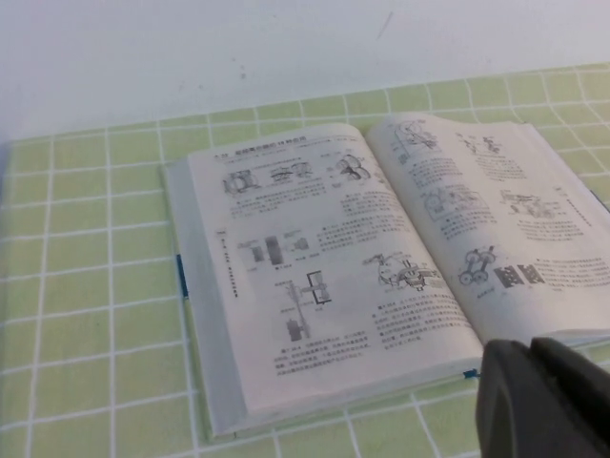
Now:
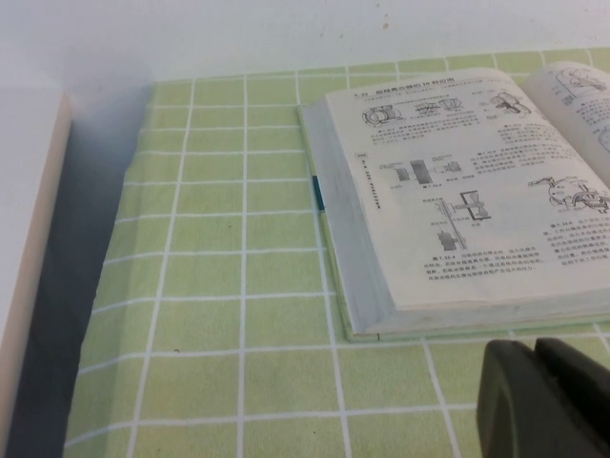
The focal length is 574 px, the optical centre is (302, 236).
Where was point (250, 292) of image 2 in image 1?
[119, 401]
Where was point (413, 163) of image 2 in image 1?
[267, 240]
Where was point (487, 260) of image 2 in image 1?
[326, 349]
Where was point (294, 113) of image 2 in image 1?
[158, 173]
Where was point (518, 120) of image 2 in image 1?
[359, 188]
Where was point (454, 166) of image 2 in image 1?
[302, 243]
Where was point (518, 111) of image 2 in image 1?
[359, 176]
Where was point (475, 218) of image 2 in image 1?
[318, 301]
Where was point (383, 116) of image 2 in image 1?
[242, 184]
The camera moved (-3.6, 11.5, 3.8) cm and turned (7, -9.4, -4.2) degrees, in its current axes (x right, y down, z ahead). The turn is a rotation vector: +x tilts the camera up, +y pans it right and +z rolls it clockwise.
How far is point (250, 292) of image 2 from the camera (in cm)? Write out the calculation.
Same point in image 1: (119, 401)
Lens distortion: small
Corrected for the turn = (119, 401) rotated by (-7, 9.4, 4.2) degrees = (199, 461)
Parallax in y = 461 - 292 = 169 px
Pixels from centre = 461 - 236 = 225 px
Depth = (focal length * move down - pixels from centre * move ahead) / parallax = (574 * 11.5 - 225 * 3.8) / 169 = (6601 - 855) / 169 = 5746 / 169 = 34.0 cm
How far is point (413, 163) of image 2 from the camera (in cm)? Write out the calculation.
Same point in image 1: (267, 240)
Lens distortion: small
Corrected for the turn = (267, 240) rotated by (-7, 9.4, 4.2) degrees = (359, 312)
Parallax in y = 312 - 163 = 149 px
Pixels from centre = 312 - 236 = 76 px
Depth = (focal length * move down - pixels from centre * move ahead) / parallax = (574 * 11.5 - 76 * 3.8) / 149 = (6601 - 288.8) / 149 = 6312.2 / 149 = 42.4 cm
